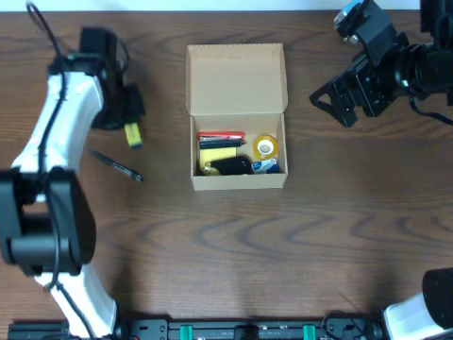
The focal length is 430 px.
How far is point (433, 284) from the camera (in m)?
0.48
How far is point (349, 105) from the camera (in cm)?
53.7
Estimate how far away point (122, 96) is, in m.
0.74
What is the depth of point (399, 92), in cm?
51.2
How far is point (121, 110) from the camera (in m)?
0.75
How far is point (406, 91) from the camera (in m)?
0.50
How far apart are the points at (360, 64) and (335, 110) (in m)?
0.07
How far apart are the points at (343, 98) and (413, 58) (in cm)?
9.1
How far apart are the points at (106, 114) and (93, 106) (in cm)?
14.8
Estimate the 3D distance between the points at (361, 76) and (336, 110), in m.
0.07
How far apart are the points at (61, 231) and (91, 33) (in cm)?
34.7
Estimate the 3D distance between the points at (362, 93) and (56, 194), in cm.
37.1
